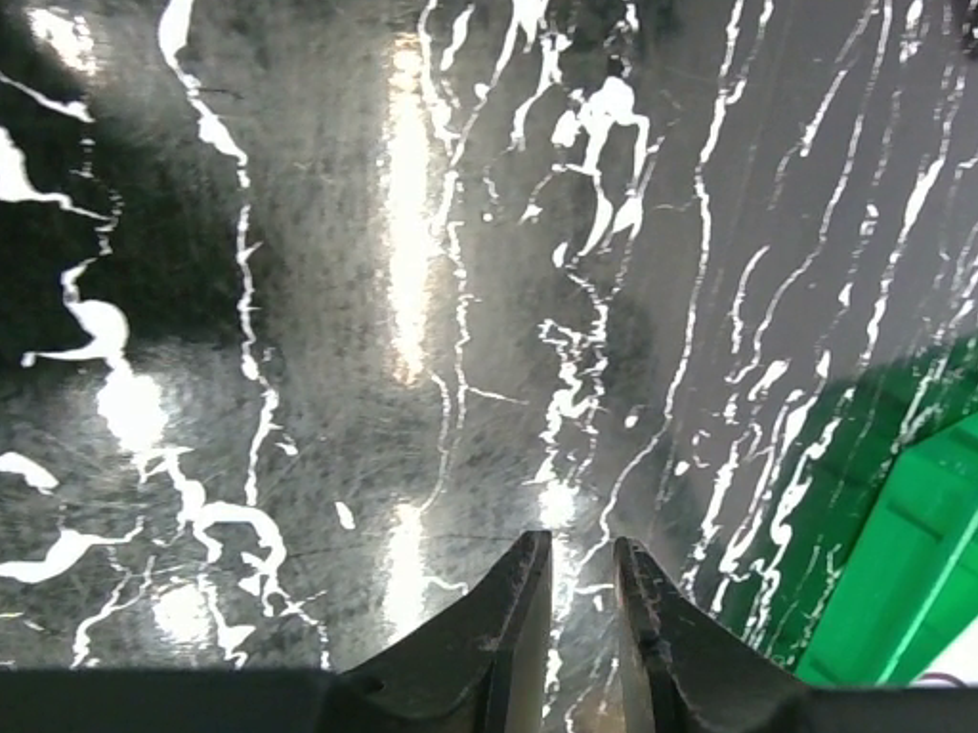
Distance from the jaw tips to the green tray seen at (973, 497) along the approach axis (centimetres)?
17.8
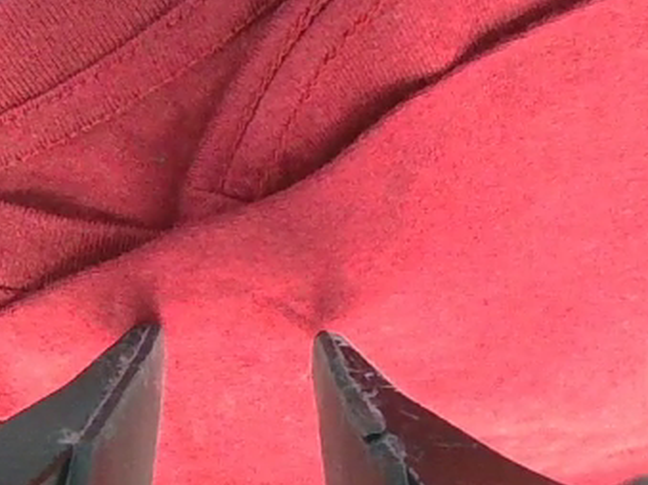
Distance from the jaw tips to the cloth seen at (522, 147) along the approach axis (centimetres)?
2.3
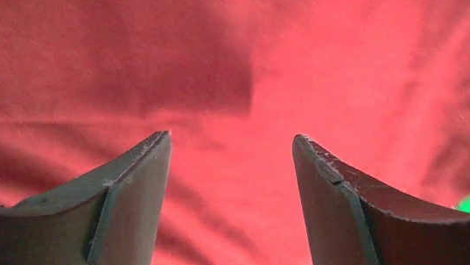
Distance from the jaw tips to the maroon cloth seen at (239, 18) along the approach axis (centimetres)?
7.0
